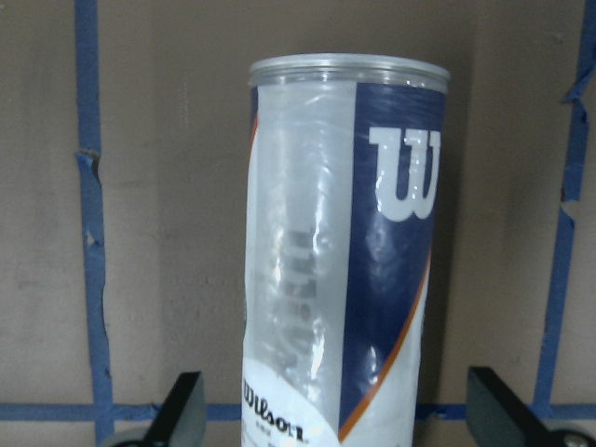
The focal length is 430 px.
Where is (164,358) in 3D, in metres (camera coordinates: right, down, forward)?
(-0.072, 0.071, 0.223)

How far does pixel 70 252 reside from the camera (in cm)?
21.1

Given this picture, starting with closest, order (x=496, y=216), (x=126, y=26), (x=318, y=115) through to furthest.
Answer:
(x=318, y=115)
(x=126, y=26)
(x=496, y=216)

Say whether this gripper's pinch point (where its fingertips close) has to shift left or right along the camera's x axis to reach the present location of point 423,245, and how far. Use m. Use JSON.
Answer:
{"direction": "right", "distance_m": 0.032}

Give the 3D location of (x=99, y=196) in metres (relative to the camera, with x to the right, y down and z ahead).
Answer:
(-0.099, -0.012, 0.207)

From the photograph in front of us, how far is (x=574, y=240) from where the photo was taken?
22.7 cm

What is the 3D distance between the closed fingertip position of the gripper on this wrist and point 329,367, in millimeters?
11

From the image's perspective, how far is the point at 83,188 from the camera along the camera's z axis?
0.21 m

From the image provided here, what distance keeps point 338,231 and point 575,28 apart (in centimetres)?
16.8

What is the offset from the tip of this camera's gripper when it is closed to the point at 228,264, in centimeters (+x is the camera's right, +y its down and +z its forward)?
(-4.9, -3.8, 5.7)

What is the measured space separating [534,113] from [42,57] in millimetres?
236

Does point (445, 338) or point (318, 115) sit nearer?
point (318, 115)

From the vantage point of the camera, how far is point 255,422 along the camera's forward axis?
6.72 inches

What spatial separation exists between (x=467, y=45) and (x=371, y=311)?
0.462 feet

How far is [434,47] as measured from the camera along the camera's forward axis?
0.674 feet

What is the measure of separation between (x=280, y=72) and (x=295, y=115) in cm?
1.5

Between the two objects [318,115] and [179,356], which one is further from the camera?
[179,356]

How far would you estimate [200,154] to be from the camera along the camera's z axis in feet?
0.68

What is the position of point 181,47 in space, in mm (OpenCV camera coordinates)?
(-57, -80, 198)

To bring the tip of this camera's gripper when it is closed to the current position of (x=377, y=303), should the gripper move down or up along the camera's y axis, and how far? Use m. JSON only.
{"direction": "up", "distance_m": 0.032}

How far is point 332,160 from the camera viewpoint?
0.461 ft

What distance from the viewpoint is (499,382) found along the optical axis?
133 mm

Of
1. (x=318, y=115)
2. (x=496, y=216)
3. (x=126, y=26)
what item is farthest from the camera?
(x=496, y=216)

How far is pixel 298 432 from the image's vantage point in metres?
0.16

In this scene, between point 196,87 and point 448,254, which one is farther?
point 448,254

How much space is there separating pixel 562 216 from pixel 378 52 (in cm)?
12.8

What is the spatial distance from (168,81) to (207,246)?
0.264 ft
